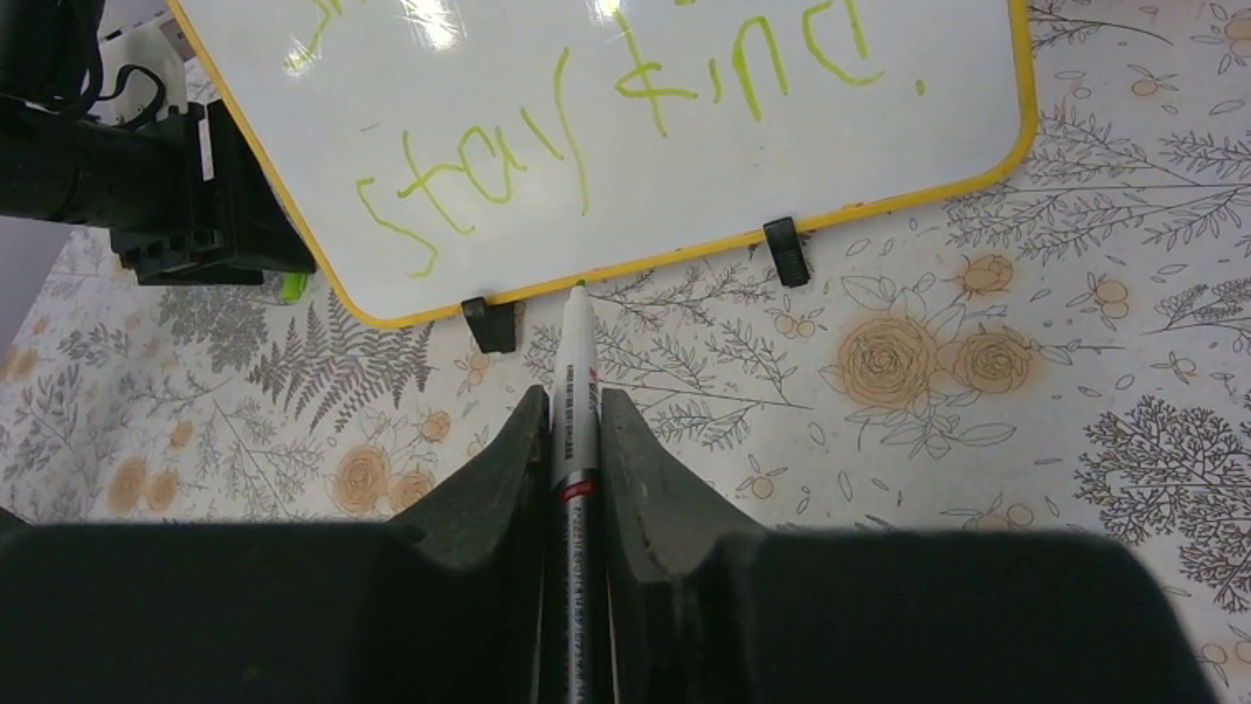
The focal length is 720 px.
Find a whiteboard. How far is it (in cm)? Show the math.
Pixel: (604, 76)
Edge pixels: (237, 118), (1036, 118)
Size in pixels = 1036 − 237 = 799 px
Real size ≈ 36.2 cm
Distance = focal length × real size ÷ size in pixels = 720 × 36.2 ÷ 799 = 32.6 cm
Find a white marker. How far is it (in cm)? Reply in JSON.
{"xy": [575, 357], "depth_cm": 14.6}
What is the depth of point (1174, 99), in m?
0.296
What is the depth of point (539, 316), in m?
0.397
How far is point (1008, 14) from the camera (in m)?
0.257
